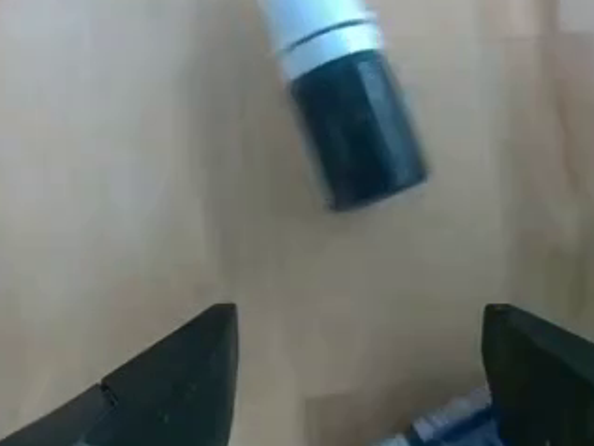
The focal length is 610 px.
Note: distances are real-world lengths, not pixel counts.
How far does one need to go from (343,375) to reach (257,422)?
1.9 cm

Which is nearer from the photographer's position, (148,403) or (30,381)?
(148,403)

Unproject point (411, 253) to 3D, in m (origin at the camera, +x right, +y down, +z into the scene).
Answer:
(0.022, 0.006, 0.117)

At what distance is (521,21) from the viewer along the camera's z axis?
11.7 cm

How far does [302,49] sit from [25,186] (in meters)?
0.06

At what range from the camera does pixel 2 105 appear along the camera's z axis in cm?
11.2

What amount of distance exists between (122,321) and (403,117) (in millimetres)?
63

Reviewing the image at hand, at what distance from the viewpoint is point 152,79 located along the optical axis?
0.11 metres

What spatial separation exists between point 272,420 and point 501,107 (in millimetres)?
75

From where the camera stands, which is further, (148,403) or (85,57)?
(85,57)

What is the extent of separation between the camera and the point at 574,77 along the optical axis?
4.63 inches

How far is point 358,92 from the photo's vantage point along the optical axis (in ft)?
0.32

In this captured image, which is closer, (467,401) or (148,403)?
(148,403)

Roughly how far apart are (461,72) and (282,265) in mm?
50

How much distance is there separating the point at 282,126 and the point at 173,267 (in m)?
0.03

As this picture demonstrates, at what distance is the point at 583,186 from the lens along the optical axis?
4.65 inches

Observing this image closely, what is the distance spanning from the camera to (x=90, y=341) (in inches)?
4.48

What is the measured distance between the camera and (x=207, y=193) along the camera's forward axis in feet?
0.38

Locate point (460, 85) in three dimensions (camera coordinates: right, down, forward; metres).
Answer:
(0.031, -0.026, 0.117)

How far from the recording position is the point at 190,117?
4.49 inches

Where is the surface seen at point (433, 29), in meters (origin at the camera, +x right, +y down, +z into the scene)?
(0.026, -0.037, 0.116)
